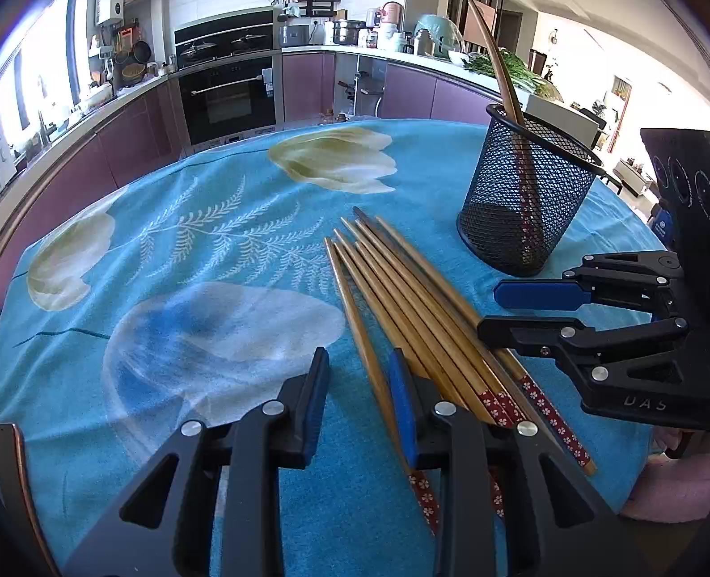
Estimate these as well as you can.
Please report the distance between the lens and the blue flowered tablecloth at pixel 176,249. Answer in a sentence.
That's 162 millimetres.
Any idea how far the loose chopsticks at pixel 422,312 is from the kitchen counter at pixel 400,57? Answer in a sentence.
My estimate is 1277 millimetres.
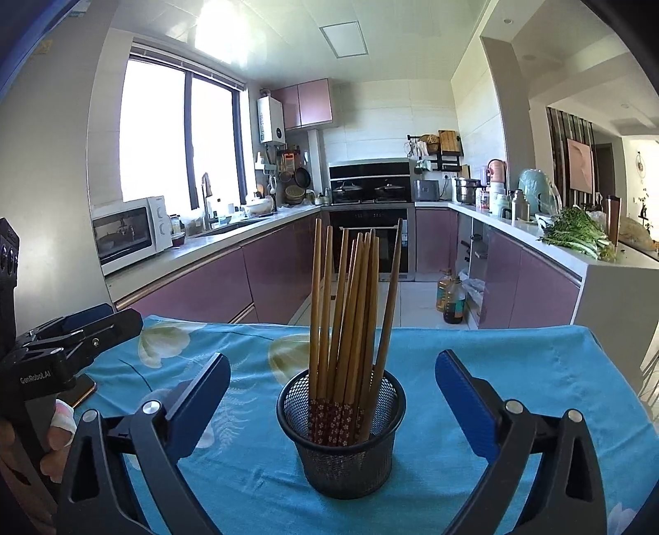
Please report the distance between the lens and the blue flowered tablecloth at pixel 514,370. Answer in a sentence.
That's 256 millimetres.
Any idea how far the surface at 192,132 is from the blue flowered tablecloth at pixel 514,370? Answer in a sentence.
My estimate is 2240 millimetres.
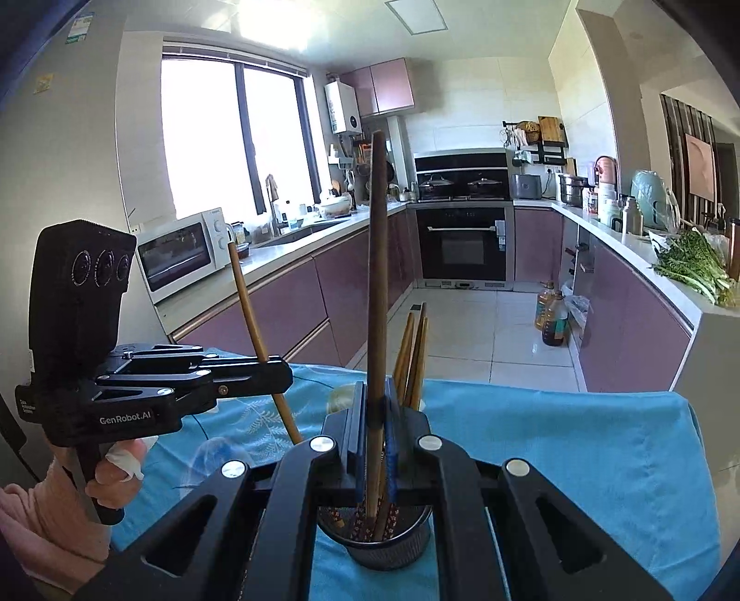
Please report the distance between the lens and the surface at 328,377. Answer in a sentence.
That's 421 millimetres.
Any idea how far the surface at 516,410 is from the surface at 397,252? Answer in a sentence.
My estimate is 2026 millimetres.
